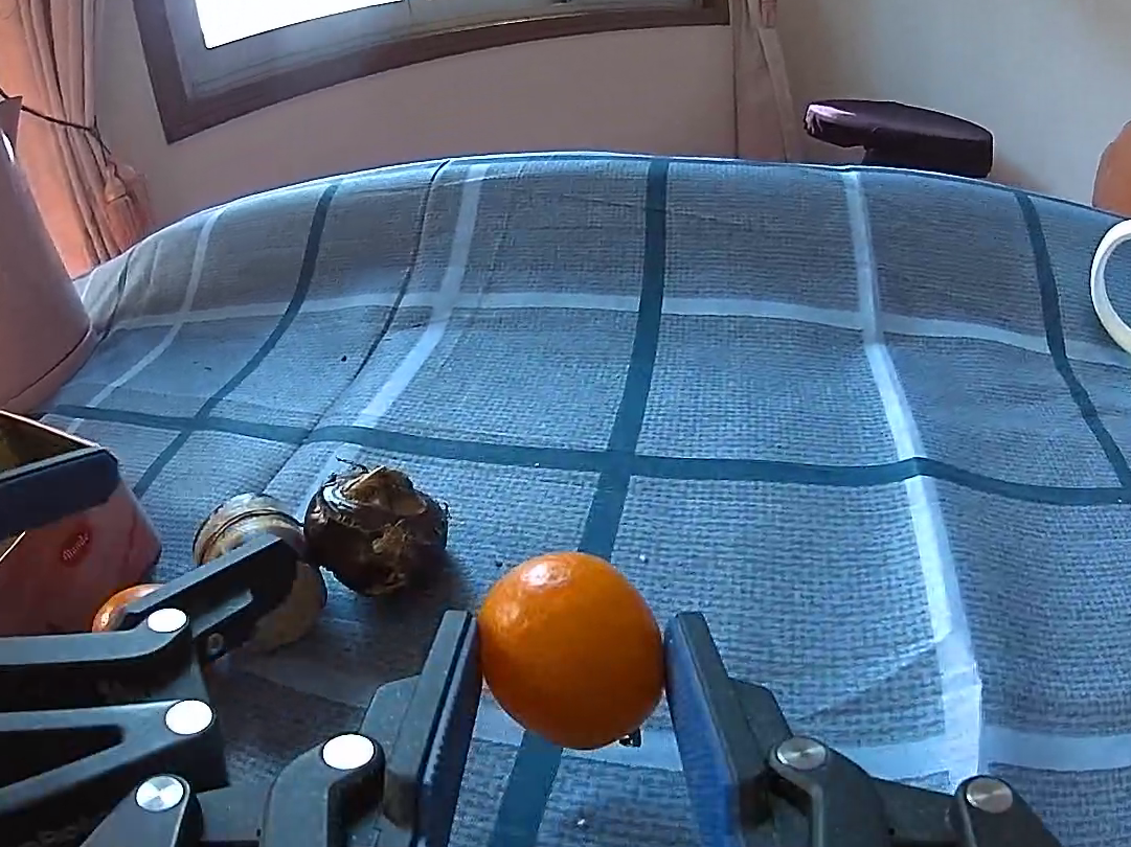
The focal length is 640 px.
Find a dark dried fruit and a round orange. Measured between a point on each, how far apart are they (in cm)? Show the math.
Dark dried fruit: at (378, 534), depth ≈ 17.1 cm
Round orange: at (569, 638), depth ≈ 11.1 cm
Difference across the image ≈ 5.4 cm
Depth difference = 17.1 − 11.1 = 6.0 cm
Distance = √(difference across the image² + depth difference²) = √(5.4² + 6.0²) = 8.1 cm
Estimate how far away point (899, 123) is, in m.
1.488
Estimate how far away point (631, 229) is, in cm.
30.9
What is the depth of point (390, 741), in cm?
8.2
